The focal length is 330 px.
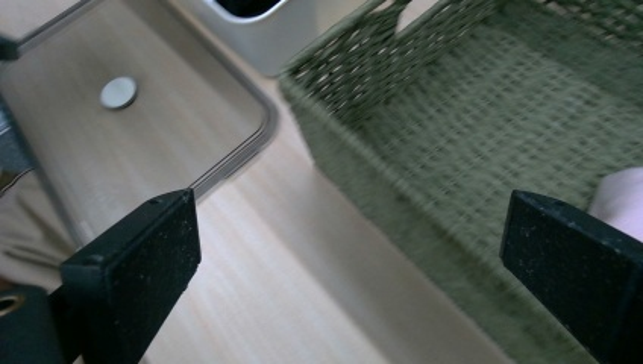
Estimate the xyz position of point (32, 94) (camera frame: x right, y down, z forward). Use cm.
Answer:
(-30.4, -9.2, 34.5)

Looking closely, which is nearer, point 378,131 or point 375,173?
point 375,173

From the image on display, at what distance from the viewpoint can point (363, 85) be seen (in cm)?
23.3

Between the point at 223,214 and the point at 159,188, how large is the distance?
66 mm

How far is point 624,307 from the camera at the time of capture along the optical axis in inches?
2.41

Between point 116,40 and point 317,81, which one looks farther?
point 116,40

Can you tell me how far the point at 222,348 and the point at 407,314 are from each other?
134 mm

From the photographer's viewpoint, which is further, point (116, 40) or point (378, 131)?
point (116, 40)

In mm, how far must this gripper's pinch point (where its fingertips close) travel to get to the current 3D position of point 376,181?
48

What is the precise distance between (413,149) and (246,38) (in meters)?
0.159

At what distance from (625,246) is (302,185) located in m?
0.222

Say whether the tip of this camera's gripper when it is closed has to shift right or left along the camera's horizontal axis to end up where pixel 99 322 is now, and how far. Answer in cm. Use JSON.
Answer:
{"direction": "left", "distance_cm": 4.8}

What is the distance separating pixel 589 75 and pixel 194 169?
0.343 meters

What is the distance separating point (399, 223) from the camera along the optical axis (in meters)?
0.184

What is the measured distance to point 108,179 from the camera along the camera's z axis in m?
0.296

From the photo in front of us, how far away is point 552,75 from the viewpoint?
276 millimetres

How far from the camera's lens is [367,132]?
0.276 meters

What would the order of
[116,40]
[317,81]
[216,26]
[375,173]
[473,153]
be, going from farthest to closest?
[116,40] > [216,26] > [473,153] > [317,81] > [375,173]

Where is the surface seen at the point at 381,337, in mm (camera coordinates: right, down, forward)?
(42, 107, 226)

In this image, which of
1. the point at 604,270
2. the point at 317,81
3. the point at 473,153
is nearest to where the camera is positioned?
the point at 604,270

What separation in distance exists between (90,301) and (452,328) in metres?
0.225

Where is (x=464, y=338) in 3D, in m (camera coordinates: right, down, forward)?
(0.096, 0.106, 0.219)

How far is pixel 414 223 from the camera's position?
160 millimetres

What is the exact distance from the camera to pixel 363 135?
27.5 centimetres

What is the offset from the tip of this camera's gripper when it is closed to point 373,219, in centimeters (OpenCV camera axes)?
(2.9, 2.0, 12.5)

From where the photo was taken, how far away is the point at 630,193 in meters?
0.199

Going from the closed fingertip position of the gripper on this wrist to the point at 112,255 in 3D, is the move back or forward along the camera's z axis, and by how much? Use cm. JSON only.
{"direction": "back", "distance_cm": 5.3}
